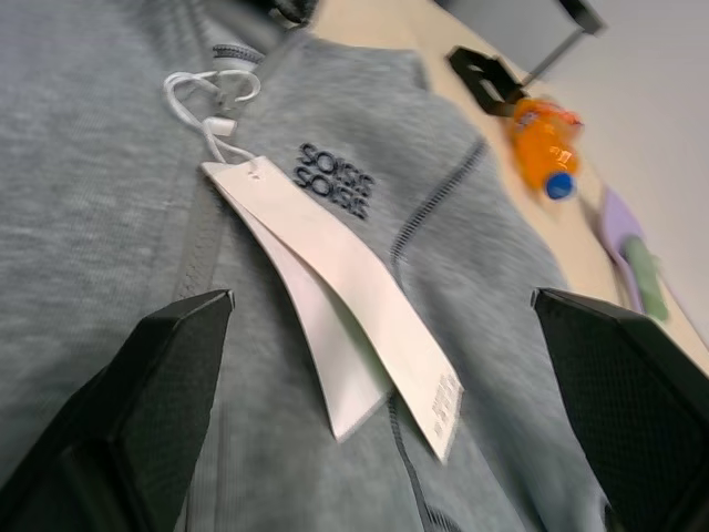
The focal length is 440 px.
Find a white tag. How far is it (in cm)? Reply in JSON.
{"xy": [291, 207], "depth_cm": 16.8}
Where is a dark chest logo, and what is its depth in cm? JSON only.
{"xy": [321, 172], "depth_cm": 20.6}
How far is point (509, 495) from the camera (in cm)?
19.2
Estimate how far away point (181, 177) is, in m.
0.155
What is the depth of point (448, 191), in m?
0.238
